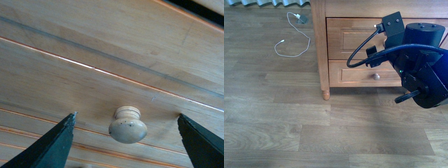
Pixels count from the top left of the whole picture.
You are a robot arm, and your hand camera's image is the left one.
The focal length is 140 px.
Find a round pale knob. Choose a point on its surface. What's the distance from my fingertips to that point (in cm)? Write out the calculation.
Where the fingertips would meet: at (123, 117), depth ≈ 10.0 cm
Round pale knob: at (127, 130), depth ≈ 8.6 cm
Ahead = object depth - fingertip depth = 8.6 - 10.0 = -1.4 cm
Right of the fingertips ≈ 0.2 cm
Down from the fingertips ≈ 0.5 cm
Total distance = √(ahead² + right² + down²) = √((-1.4)² + 0.2² + 0.5²) = 1.5 cm
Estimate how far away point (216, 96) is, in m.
0.086
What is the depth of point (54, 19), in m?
0.062
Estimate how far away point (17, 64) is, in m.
0.080
